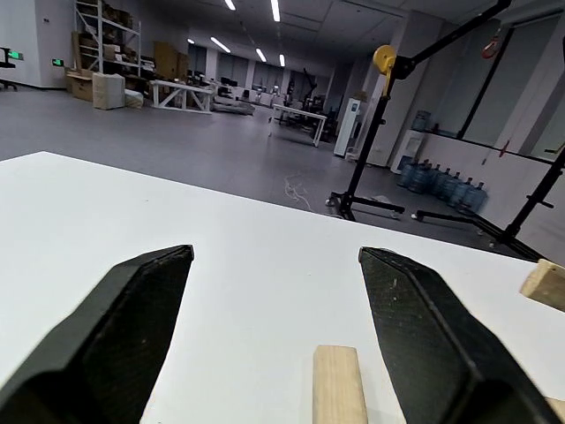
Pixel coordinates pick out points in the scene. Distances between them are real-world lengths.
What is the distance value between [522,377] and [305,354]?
0.711 feet

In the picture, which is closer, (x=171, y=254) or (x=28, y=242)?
(x=171, y=254)

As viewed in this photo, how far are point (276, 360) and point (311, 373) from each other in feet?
0.102

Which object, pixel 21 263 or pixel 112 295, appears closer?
pixel 112 295

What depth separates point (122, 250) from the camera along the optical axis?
31.6 centimetres

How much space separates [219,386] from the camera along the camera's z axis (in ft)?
0.665

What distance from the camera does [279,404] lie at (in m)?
0.201

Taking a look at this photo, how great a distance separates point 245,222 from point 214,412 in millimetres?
299

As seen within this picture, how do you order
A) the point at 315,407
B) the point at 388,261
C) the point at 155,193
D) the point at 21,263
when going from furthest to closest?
the point at 155,193 → the point at 21,263 → the point at 315,407 → the point at 388,261

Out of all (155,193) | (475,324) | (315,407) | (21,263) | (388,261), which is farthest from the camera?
(155,193)

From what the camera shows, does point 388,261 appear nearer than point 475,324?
No

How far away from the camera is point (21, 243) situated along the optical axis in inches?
11.36

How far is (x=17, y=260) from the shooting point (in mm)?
267

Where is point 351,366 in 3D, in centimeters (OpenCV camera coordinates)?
(5.6, 10.9, 21.7)

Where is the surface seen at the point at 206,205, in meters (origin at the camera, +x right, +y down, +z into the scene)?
(-0.135, -0.046, 0.472)

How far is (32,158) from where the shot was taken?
1.582 feet

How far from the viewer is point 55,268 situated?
0.269 m

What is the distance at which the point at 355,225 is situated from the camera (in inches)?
21.49

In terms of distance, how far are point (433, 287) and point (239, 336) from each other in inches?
8.40

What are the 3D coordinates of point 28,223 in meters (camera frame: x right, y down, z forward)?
(-0.305, -0.009, 0.321)

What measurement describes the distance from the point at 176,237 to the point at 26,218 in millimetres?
176

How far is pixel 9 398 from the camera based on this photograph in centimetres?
3.9

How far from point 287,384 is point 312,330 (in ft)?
0.216
